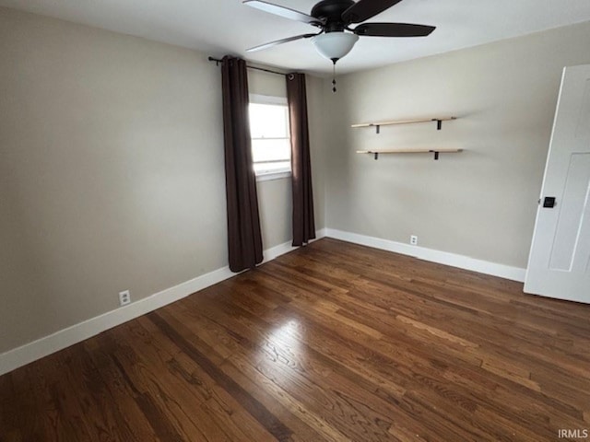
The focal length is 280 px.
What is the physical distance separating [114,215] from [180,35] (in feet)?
5.26

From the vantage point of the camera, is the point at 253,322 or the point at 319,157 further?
the point at 319,157

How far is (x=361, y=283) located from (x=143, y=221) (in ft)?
7.48

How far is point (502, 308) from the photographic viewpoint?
2551mm

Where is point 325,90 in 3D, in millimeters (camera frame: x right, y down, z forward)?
(460, -1943, 4234)

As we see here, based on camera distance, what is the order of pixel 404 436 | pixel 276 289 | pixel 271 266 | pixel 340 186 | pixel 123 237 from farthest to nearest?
pixel 340 186 → pixel 271 266 → pixel 276 289 → pixel 123 237 → pixel 404 436

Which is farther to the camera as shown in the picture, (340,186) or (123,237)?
(340,186)

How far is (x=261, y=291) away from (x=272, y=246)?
37.3 inches

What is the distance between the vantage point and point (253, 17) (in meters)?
2.03

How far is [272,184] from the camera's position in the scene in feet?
12.3

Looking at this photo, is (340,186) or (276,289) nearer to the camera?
(276,289)

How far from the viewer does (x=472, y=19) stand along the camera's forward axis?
2.22 metres

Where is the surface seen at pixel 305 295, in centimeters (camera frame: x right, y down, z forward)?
(11, 76, 291)

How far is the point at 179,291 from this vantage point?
2.91 m

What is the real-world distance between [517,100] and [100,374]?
421 cm

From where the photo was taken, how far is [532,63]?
8.62 feet

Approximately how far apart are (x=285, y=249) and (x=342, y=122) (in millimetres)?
2007

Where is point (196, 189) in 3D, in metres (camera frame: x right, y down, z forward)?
(-1.01, -0.33, 2.93)

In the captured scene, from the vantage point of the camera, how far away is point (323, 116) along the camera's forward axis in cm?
432

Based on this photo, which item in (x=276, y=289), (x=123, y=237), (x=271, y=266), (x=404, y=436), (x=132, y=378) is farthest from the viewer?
(x=271, y=266)

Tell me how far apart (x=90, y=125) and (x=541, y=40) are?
391cm

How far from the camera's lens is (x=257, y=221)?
342 centimetres

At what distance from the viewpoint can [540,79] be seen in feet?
8.60
